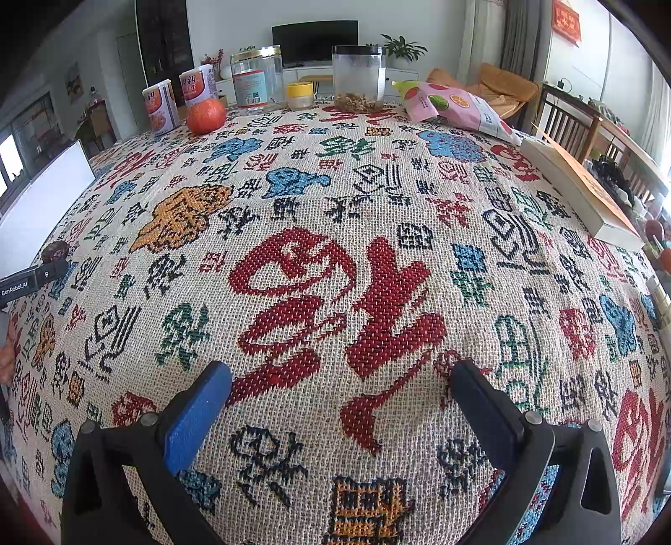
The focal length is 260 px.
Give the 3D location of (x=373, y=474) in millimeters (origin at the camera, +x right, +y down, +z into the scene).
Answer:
(14, 75, 84)

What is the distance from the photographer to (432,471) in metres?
0.083

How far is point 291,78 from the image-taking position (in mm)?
1931

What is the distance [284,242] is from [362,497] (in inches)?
5.80

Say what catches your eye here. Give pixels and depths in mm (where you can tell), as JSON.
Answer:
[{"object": "book", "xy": [583, 193]}, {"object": "small yellow-lidded jar", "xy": [300, 94], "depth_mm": 331}, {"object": "red fruit", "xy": [206, 116], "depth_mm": 293}, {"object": "clear jar", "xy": [359, 77]}, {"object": "dark fruit", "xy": [55, 250]}, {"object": "snack bag", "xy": [453, 105], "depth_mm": 276}]

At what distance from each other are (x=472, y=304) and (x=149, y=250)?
0.231m

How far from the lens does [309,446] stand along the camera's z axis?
92 mm

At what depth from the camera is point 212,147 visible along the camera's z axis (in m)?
0.276

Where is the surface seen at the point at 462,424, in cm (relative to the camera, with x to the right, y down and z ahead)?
(5.5, 6.0, 9.4)

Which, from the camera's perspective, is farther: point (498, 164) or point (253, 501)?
point (498, 164)

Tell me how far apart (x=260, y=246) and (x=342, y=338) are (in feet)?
0.270

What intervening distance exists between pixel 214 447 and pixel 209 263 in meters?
0.111

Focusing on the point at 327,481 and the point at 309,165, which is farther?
the point at 309,165

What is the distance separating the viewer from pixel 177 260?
6.13 inches

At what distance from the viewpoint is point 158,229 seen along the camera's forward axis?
6.86 inches

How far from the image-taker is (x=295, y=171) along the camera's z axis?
0.215 metres

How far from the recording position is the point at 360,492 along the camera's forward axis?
0.261 feet

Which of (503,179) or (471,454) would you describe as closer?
(471,454)
